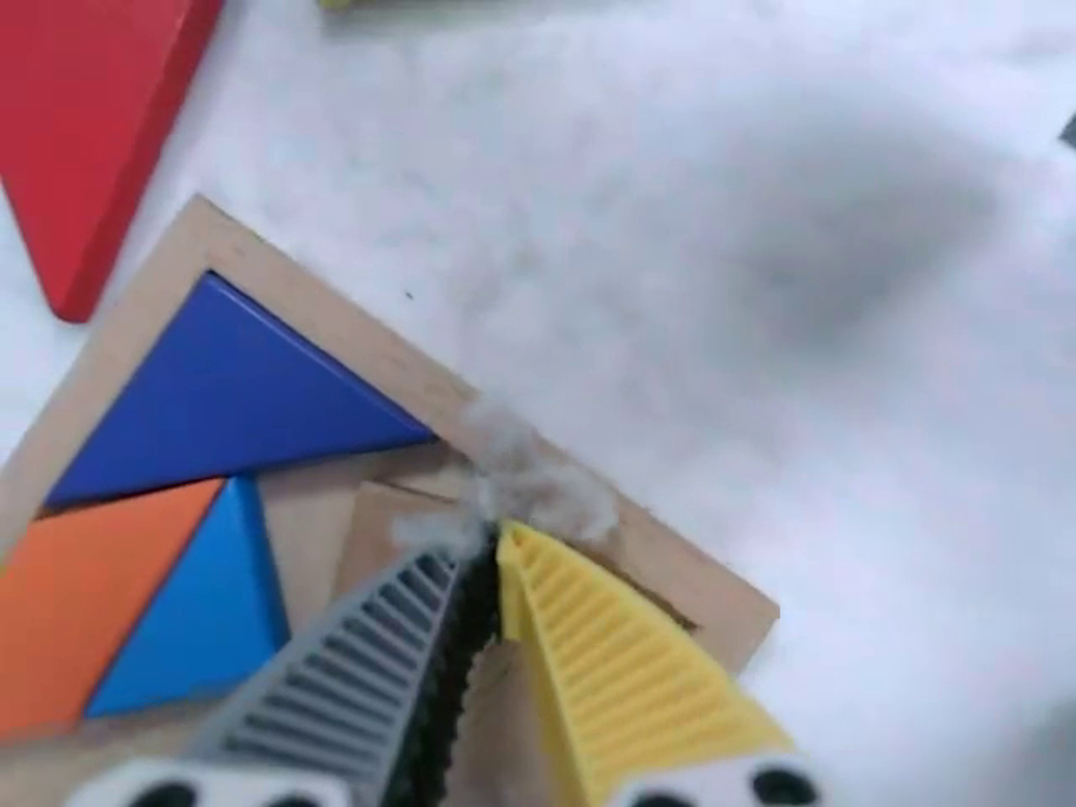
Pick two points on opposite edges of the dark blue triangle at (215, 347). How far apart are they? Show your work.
Real size ≈ 3.4 cm
Opposite edges: (202, 274), (239, 472)
Size in pixels = sqrt((239 - 202)^2 + (472 - 274)^2) = 201 px
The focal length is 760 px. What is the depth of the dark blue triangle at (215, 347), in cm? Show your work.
Depth = focal length * real size / size in pixels = 760 * 3.4 / 201 = 12.9 cm
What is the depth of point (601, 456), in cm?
13.5
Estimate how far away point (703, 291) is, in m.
0.135
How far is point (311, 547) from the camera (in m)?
0.137
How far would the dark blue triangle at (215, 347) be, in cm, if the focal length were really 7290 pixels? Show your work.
Depth = focal length * real size / size in pixels = 7290 * 3.4 / 201 = 123.3 cm
